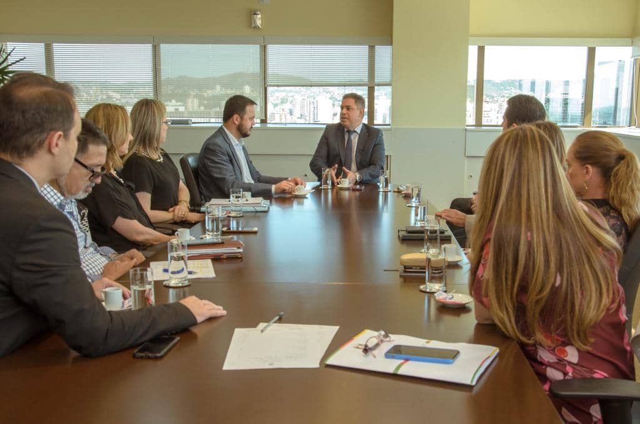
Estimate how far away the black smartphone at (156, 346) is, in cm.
155.7
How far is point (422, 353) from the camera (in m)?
1.497
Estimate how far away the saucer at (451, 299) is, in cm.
192.4
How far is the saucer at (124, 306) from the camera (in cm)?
190.2
